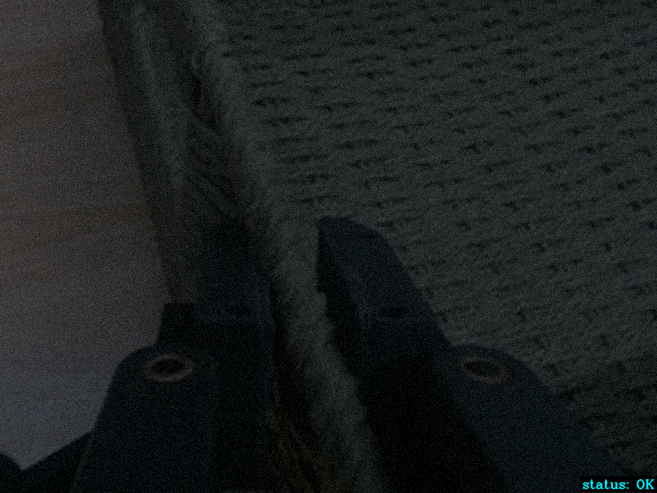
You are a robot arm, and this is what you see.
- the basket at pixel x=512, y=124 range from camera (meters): 0.261
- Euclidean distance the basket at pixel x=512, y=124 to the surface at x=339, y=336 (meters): 0.200
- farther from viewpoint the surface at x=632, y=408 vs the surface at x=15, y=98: surface at x=15, y=98
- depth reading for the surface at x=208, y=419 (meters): 0.062
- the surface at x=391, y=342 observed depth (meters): 0.078
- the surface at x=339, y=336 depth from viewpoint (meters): 0.084
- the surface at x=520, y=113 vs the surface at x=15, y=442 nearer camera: surface at x=15, y=442
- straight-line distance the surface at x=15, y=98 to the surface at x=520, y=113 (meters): 0.206
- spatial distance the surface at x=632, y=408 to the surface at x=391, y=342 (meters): 0.151
